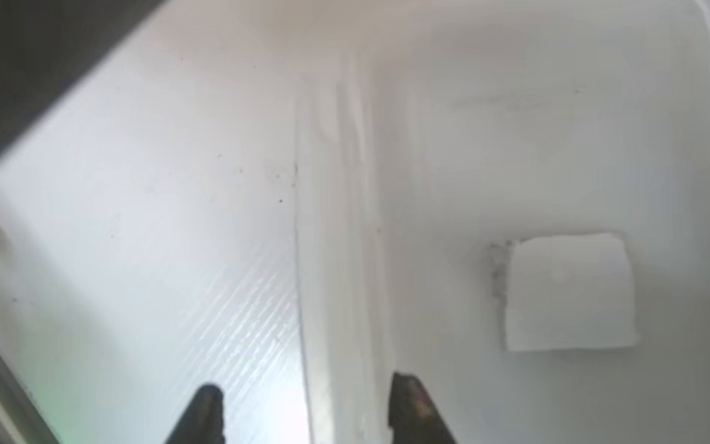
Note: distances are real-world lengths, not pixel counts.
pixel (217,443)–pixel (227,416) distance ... 96 mm
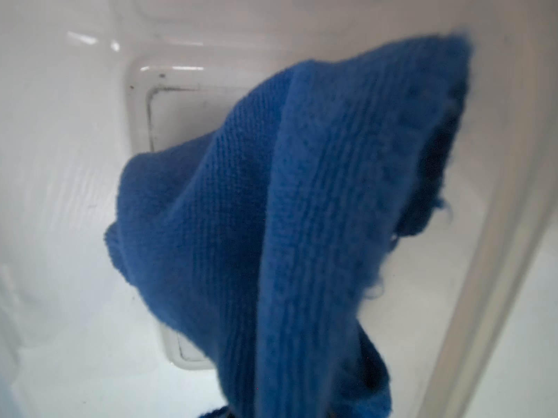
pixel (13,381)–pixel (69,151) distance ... 128 mm
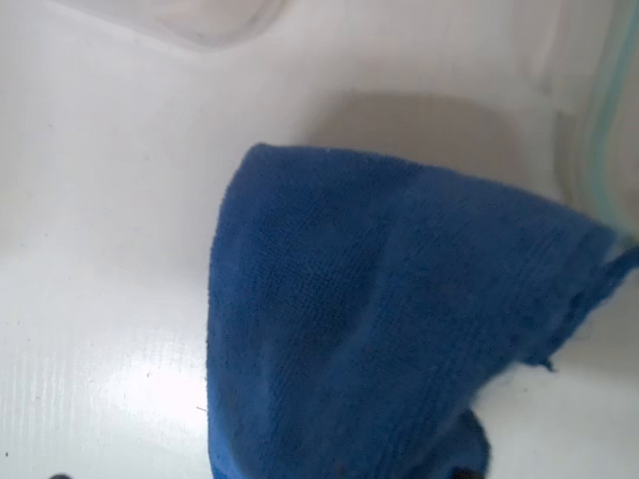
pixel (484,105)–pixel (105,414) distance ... 204 mm
